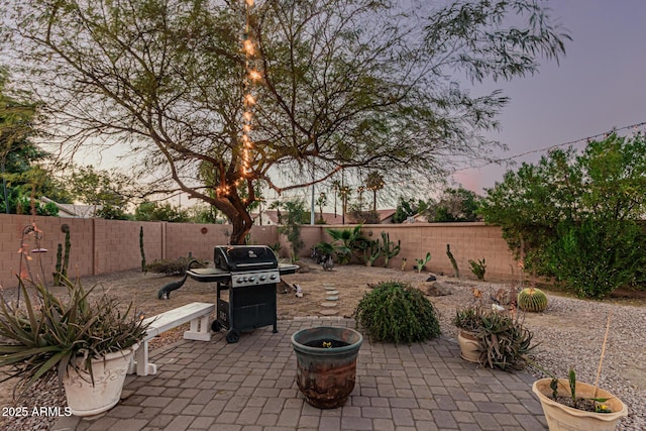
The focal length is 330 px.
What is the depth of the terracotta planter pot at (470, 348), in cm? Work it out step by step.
Endpoints: (466, 330), (472, 363)
Actual size ≈ 37.1 cm
Size in the image = √((472 − 466)² + (363 − 330)²) = 34 px
Depth = focal length × actual size ÷ size in the image = 330 × 37.1 ÷ 34 = 360.1 cm
